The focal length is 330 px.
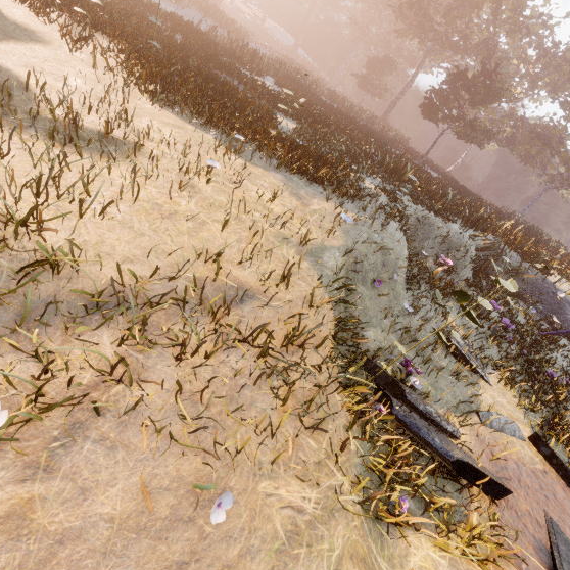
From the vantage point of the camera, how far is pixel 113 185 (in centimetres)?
410

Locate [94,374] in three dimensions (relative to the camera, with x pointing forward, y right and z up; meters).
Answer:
(2.60, -1.45, -0.68)

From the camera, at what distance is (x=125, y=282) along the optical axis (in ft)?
10.2

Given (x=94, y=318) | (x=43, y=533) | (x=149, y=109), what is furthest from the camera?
(x=149, y=109)

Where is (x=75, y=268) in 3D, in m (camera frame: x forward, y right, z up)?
(2.95, -1.83, 0.15)

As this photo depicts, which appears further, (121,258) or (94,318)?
(121,258)

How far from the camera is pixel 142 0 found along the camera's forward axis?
15450mm

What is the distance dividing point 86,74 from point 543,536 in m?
10.2

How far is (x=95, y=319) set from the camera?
284cm

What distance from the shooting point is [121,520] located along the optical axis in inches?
90.1

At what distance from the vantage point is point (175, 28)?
14473mm

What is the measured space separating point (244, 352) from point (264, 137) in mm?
5752

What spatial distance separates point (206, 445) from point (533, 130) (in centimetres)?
4801

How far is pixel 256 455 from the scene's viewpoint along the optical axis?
9.38 ft

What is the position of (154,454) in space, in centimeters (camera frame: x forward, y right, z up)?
(238, -90, -117)

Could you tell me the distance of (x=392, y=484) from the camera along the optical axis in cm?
358

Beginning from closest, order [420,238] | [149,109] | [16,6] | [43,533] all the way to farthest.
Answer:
[43,533] → [149,109] → [16,6] → [420,238]

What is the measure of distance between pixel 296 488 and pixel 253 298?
72.9 inches

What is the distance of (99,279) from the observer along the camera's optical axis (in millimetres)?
3019

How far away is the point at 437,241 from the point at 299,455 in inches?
404

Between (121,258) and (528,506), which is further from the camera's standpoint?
(528,506)

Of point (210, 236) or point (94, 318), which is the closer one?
point (94, 318)

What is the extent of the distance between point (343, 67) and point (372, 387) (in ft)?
225
